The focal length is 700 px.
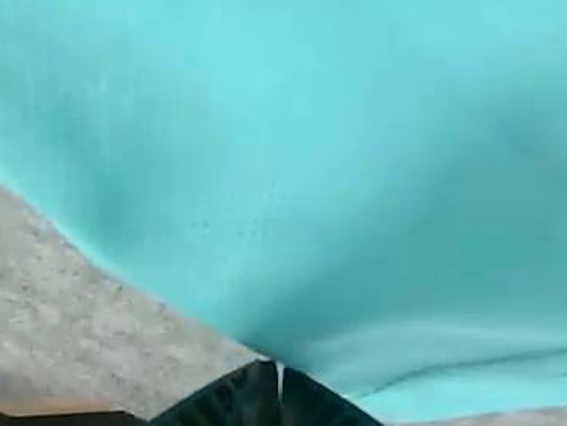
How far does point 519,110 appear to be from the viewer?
0.103 metres

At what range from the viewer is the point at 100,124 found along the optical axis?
121 millimetres

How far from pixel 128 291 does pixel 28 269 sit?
2.4cm

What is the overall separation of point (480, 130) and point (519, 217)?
17 millimetres

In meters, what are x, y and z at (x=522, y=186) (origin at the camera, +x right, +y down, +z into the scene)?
(0.038, -0.004, 0.111)

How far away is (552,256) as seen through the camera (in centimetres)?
11.6

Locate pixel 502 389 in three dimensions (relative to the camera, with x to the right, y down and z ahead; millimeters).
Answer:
(48, 38, 149)

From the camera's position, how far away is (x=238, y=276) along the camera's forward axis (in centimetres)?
13.6

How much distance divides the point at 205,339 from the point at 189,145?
0.065 metres

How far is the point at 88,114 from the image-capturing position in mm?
119

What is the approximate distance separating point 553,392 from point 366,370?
42mm

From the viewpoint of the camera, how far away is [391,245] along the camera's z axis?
0.122m

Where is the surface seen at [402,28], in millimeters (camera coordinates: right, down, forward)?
(16, -25, 99)

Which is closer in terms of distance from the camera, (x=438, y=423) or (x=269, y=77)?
(x=269, y=77)

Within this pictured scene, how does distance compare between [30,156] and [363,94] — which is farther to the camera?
[30,156]

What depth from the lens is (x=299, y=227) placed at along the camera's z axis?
0.411 feet

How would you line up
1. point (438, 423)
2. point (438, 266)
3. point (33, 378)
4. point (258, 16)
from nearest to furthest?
1. point (258, 16)
2. point (438, 266)
3. point (438, 423)
4. point (33, 378)

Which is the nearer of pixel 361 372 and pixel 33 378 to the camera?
pixel 361 372

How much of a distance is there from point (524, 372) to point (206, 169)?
0.077 metres

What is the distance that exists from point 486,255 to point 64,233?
83mm

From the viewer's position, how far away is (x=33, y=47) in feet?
0.362

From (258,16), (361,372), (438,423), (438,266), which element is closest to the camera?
(258,16)

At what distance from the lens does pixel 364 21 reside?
99 millimetres
